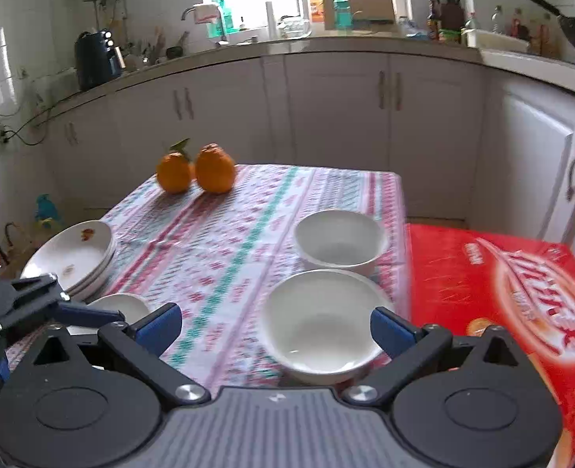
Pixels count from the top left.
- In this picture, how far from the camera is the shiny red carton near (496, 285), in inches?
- 11.9 in
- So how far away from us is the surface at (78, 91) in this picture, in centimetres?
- 117.2 cm
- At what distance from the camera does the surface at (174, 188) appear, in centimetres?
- 54.4 cm
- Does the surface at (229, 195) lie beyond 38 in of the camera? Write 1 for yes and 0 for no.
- 0
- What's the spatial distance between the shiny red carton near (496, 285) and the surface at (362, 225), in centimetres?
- 19.7 cm
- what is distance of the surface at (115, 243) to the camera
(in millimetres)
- 368 mm
